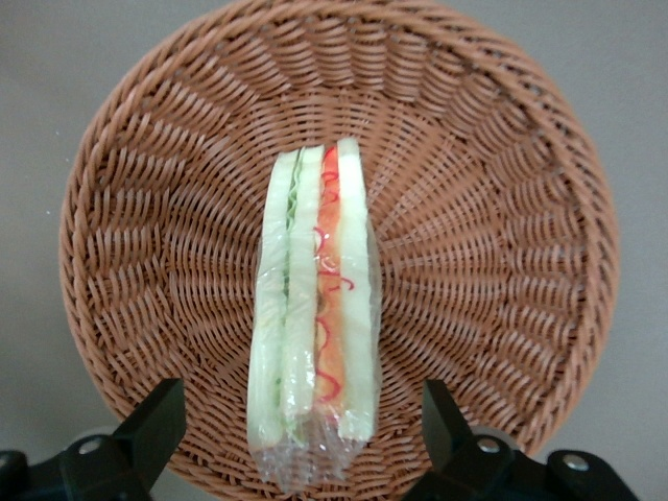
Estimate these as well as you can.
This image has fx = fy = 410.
- distant one of the spot at pixel (384, 272), the spot at pixel (524, 162): the spot at pixel (384, 272)
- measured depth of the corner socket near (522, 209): not in this picture
- depth at the sandwich: 0.17 m
- can see the basket: 1
